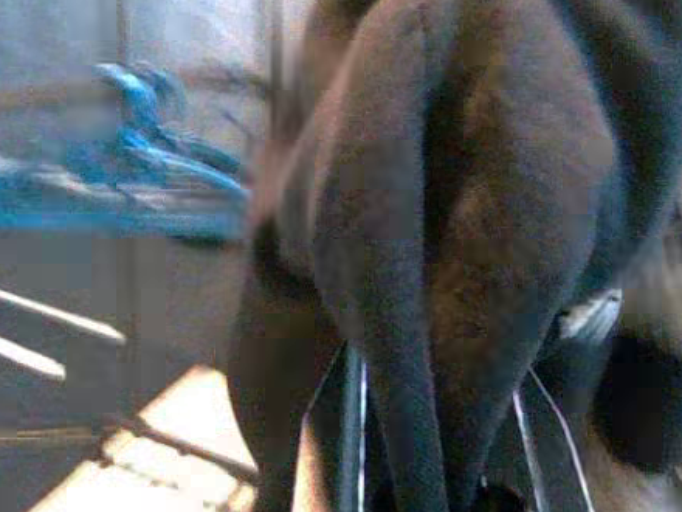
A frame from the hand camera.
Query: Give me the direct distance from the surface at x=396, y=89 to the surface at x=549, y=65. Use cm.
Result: 1.9 cm
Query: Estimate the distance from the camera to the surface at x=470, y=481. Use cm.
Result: 6.7 cm
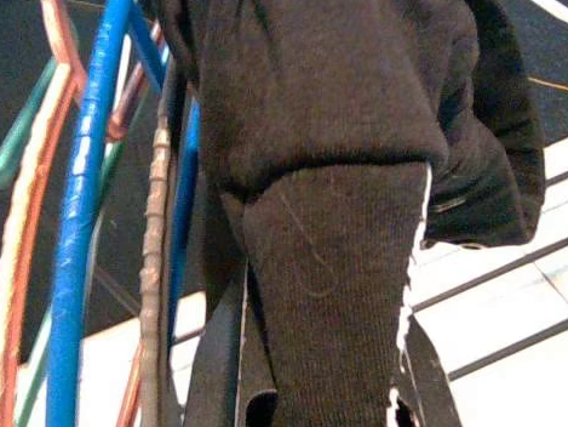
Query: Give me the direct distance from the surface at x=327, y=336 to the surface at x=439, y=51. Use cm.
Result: 6.6 cm
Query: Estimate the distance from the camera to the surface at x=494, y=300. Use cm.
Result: 83.2 cm
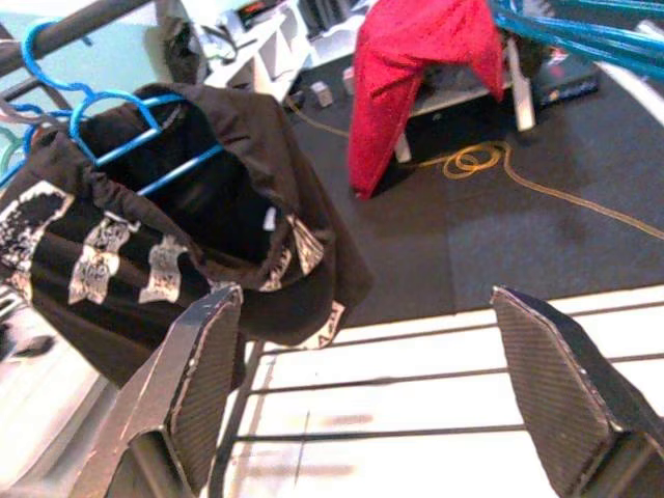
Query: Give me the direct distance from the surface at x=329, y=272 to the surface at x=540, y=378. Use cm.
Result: 45.7 cm
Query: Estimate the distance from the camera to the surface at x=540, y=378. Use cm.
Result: 9.0 cm
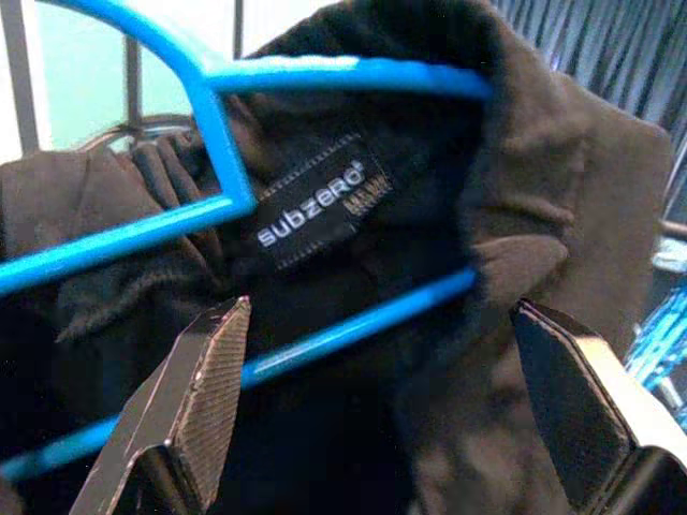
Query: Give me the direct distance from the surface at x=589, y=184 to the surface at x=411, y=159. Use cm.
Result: 5.6 cm
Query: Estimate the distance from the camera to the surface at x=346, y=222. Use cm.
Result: 13.3 cm
